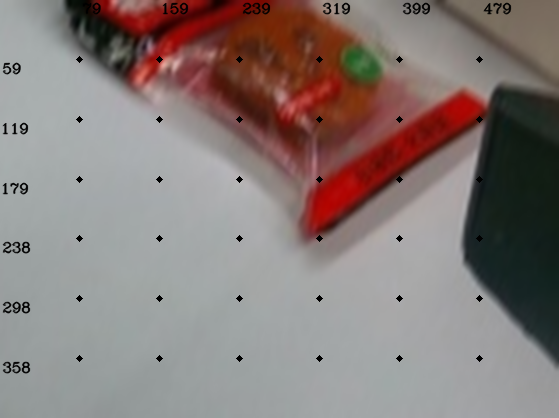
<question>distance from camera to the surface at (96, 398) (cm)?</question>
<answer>21.0</answer>
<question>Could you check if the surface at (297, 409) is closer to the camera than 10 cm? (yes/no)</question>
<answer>no</answer>
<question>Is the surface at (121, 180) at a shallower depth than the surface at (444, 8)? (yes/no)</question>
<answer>yes</answer>
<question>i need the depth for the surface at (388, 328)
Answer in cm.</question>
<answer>25.5</answer>
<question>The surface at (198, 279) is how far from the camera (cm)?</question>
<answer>24.4</answer>
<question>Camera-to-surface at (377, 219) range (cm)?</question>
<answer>28.1</answer>
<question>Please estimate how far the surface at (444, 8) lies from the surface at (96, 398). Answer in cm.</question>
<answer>24.9</answer>
